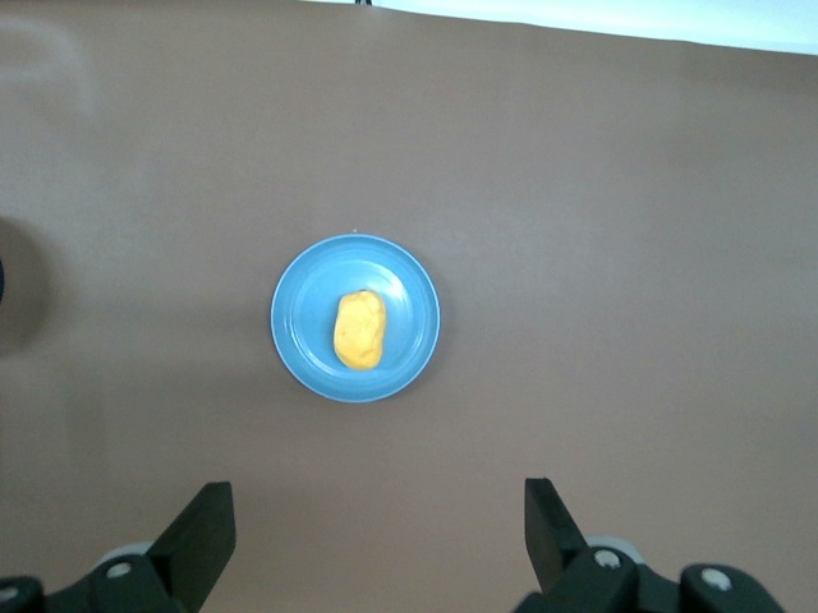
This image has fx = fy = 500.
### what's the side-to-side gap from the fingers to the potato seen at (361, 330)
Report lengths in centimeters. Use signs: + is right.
-4.2

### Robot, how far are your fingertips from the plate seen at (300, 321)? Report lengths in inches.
17.5

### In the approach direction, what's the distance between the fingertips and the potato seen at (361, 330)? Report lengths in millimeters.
383

